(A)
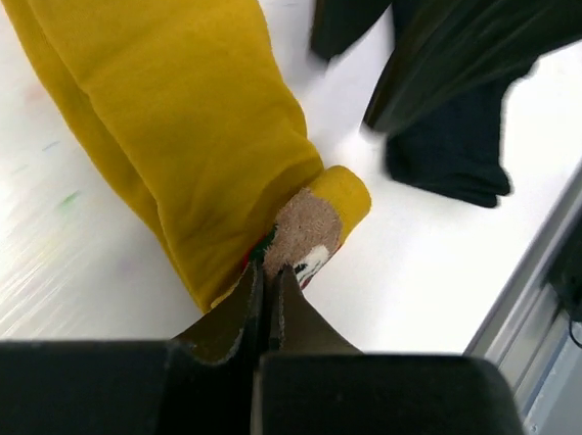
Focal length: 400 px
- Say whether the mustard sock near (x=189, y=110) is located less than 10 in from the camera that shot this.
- Yes
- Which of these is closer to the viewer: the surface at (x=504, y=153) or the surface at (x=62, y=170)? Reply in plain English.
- The surface at (x=62, y=170) is closest.
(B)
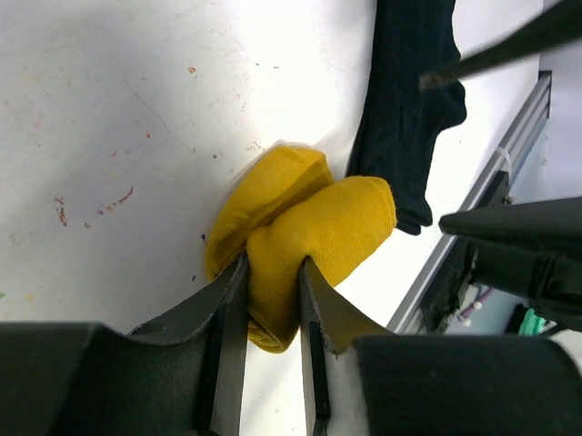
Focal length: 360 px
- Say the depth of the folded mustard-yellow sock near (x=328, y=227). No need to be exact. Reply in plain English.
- I'd estimate 6 in.
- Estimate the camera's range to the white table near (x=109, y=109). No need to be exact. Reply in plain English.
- It's 4 in away.
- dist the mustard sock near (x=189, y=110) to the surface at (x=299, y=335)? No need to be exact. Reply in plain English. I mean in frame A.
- The distance is about 4 in.
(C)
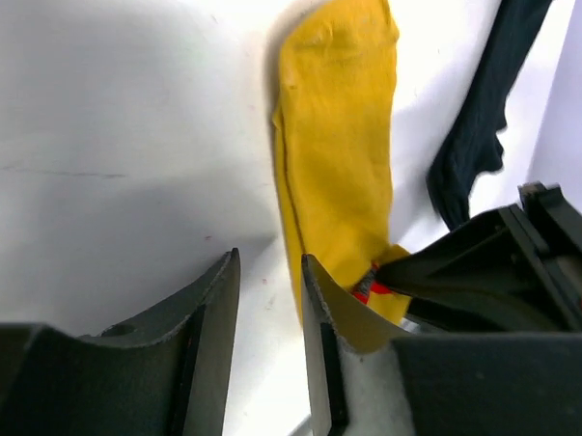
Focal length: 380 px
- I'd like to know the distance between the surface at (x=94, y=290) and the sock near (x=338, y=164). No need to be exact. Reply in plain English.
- ~4 in
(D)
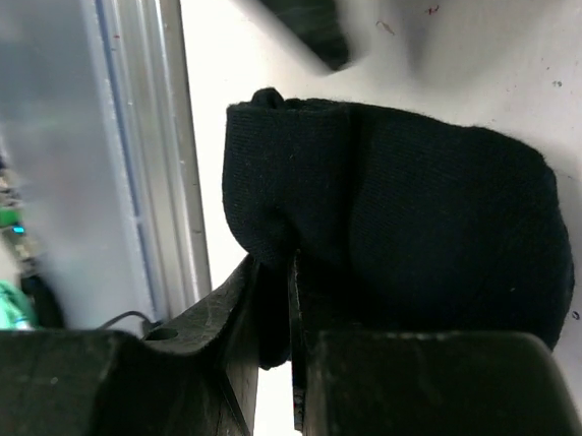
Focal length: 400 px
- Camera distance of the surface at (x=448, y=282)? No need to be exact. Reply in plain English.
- Estimated at 4 in.
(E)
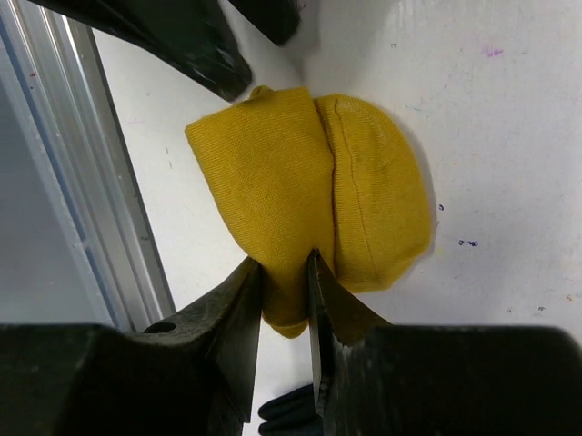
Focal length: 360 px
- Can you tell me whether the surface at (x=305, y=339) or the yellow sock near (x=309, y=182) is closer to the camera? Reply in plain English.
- The yellow sock near (x=309, y=182), it seems.
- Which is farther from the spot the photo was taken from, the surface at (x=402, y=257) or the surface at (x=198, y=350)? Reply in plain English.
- The surface at (x=402, y=257) sits farther back.
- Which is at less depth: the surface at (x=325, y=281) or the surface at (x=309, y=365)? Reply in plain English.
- Should be the surface at (x=325, y=281).
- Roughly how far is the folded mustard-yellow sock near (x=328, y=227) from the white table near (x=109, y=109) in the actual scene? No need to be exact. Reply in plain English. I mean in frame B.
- The distance is about 3 in.
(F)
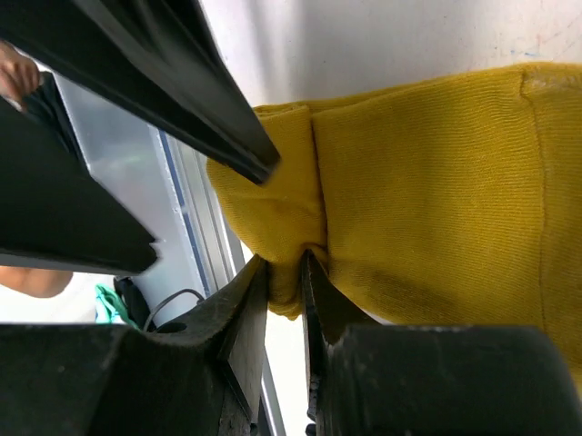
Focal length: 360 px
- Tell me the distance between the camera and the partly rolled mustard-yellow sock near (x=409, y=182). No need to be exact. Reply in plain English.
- About 4 in.
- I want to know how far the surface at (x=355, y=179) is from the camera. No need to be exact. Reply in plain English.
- About 5 in from the camera.
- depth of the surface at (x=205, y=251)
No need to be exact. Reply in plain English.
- Depth: 11 in.
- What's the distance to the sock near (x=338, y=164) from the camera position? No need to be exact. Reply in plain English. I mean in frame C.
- Depth: 7 in.
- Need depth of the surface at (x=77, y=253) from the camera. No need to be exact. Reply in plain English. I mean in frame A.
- 6 in, roughly.
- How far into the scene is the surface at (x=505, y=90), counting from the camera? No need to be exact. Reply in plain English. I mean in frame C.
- About 13 in.
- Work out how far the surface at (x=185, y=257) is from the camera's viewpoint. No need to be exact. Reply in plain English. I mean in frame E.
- Looks like 9 in.
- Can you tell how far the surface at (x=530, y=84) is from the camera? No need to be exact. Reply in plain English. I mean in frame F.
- Around 3 in.
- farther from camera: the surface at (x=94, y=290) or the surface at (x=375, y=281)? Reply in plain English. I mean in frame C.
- The surface at (x=375, y=281) is the farther one.
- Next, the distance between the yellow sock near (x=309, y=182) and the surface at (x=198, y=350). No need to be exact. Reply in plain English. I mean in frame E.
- Looks like 3 in.
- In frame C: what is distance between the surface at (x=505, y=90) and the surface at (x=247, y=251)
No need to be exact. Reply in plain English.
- Estimated: 11 in.
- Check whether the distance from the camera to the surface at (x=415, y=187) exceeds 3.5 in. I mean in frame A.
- Yes
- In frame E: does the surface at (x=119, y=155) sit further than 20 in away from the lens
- No
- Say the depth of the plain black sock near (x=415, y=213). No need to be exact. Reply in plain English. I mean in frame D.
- Looks like 5 in.
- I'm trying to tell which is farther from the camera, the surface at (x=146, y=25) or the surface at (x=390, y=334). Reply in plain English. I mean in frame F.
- The surface at (x=146, y=25).
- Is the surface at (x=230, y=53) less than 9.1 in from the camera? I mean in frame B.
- Yes
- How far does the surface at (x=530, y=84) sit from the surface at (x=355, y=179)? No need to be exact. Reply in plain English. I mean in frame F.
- Estimated: 2 in.
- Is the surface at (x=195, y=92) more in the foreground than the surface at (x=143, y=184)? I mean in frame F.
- Yes
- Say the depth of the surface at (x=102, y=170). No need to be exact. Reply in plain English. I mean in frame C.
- Roughly 4 in.
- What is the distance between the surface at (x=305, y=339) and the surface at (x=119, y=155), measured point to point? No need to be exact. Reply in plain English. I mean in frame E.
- Looks like 6 in.
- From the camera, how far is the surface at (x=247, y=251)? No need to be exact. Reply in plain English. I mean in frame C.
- Depth: 6 in.
